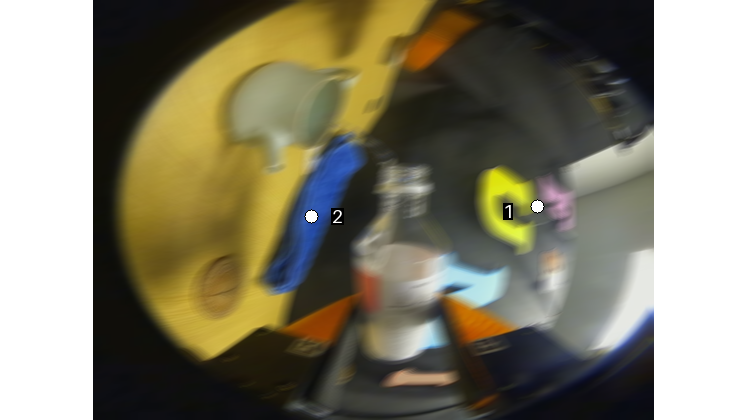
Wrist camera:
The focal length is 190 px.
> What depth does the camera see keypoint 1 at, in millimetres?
Approx. 594 millimeters
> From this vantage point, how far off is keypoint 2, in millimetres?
Approx. 292 millimeters
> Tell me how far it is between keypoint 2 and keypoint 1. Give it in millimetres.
Approx. 869 millimeters
